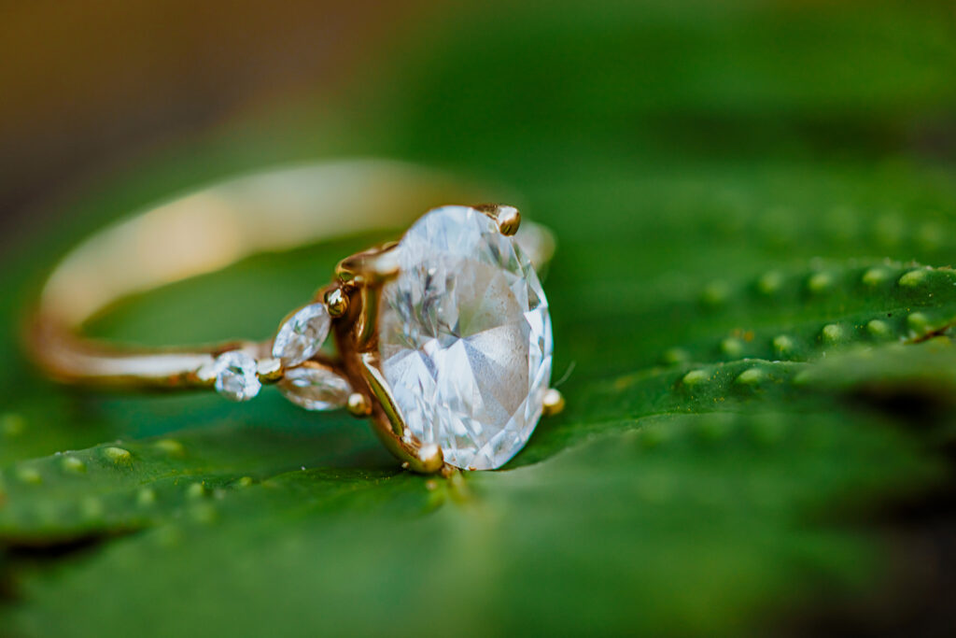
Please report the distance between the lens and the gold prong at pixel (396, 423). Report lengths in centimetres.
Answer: approximately 4.3 cm
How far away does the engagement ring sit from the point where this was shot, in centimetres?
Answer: approximately 4.4 cm
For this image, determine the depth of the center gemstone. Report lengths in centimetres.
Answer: approximately 4.3 cm
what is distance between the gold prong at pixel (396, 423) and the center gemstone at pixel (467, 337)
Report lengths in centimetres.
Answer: approximately 0.4 cm
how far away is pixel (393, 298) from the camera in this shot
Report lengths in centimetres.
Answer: approximately 4.4 cm
